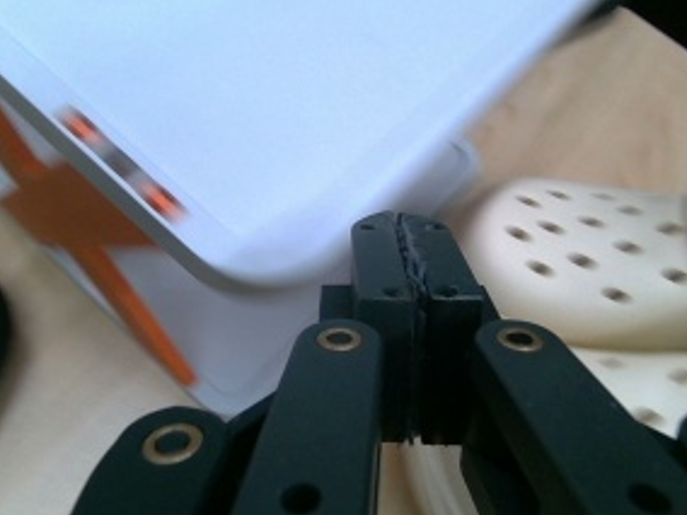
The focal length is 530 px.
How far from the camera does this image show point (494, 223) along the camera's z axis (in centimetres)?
25.9

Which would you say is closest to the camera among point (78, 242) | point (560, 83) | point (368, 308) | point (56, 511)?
point (368, 308)

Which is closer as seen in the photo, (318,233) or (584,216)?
(318,233)

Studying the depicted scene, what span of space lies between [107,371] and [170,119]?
0.174 m

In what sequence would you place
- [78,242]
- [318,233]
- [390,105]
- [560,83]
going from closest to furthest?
[318,233] → [390,105] → [78,242] → [560,83]

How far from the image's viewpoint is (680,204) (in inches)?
9.96

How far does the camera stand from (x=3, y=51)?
127 millimetres

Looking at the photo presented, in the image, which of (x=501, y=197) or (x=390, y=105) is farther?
(x=501, y=197)

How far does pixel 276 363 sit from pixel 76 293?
111mm

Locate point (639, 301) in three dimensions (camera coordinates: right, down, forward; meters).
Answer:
(0.131, 0.019, 0.231)

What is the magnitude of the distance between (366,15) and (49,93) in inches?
3.65

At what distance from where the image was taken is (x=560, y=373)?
66 mm

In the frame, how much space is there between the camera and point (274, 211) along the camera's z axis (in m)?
0.126

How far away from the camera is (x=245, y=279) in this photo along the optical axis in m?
0.118

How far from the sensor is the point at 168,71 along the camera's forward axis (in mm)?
136

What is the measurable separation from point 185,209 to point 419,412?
0.070 m

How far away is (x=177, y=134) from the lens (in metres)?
0.129

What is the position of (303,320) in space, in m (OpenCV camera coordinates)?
(-0.022, 0.034, 0.284)

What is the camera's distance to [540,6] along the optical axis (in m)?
0.181

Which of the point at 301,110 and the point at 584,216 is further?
the point at 584,216

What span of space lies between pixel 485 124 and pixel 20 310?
0.324 meters

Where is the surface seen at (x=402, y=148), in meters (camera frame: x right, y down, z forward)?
(0.016, -0.029, 0.140)

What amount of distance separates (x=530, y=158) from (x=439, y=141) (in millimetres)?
270
